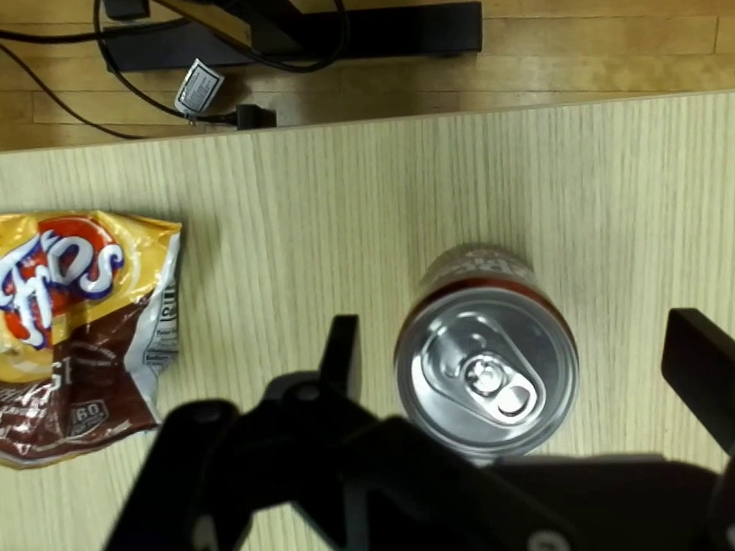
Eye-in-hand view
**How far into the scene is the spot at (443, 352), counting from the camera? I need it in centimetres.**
16.7 cm or so.

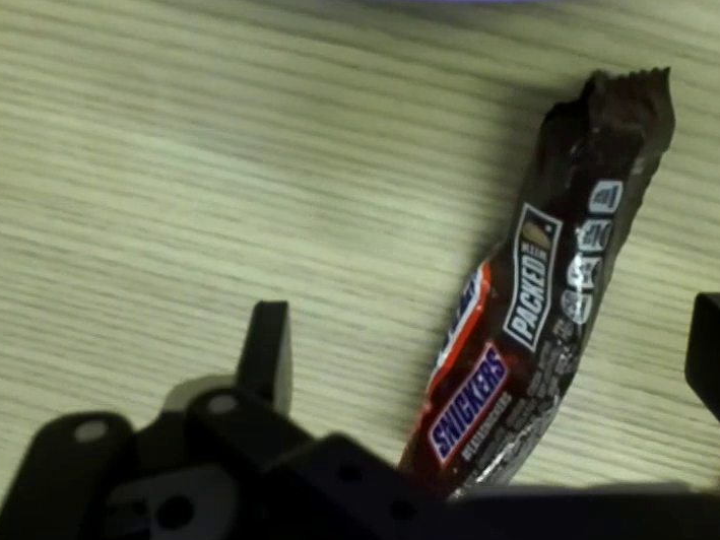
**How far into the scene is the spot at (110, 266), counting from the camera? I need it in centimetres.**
20.2 cm or so.

